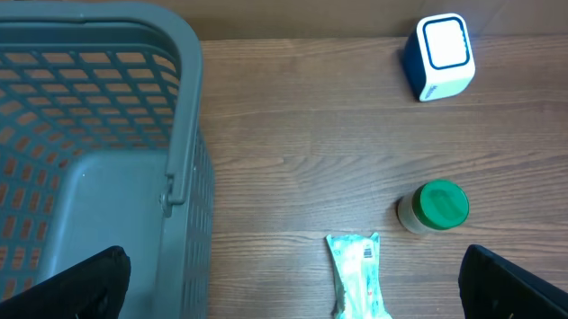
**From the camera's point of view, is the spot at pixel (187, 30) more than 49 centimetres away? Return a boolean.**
false

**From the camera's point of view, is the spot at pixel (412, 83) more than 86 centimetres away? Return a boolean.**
false

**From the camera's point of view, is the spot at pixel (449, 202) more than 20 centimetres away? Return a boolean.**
true

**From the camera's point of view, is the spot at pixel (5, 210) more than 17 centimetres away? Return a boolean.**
true

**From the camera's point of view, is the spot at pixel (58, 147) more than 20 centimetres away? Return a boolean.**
true

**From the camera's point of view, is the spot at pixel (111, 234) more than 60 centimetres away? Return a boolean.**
false

